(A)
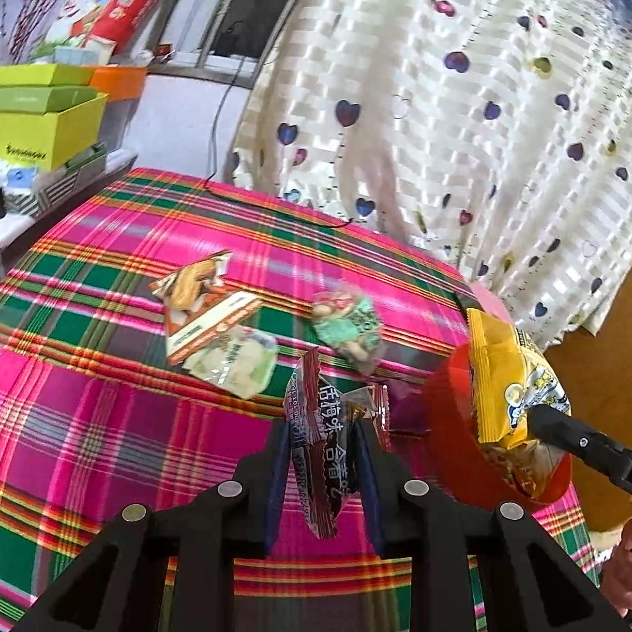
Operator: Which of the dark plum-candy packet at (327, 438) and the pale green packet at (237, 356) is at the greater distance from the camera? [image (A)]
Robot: That would be the pale green packet.
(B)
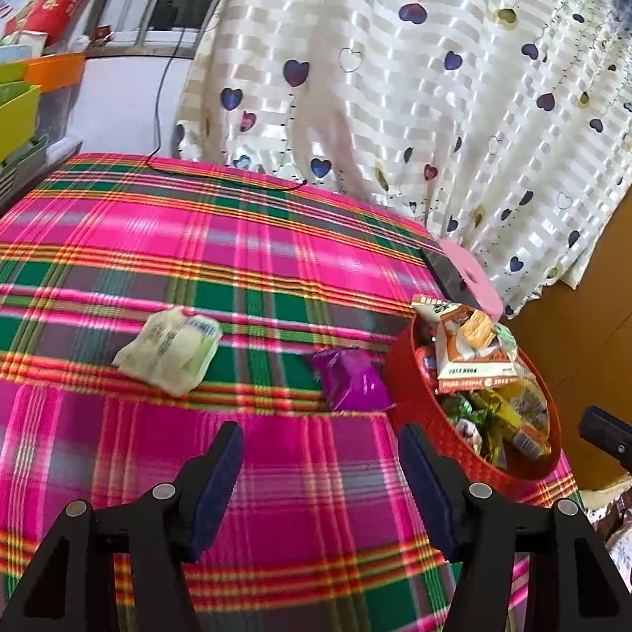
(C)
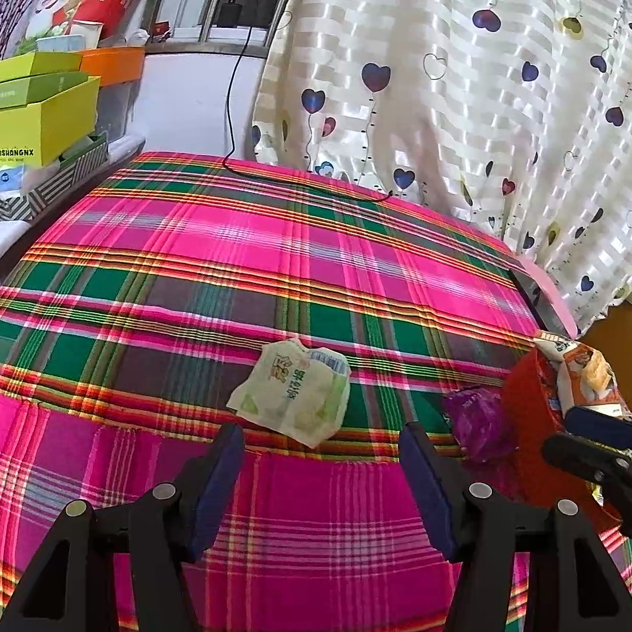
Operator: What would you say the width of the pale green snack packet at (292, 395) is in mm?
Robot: Roughly 62 mm.
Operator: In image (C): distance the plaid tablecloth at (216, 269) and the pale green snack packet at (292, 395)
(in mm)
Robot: It's about 147 mm.
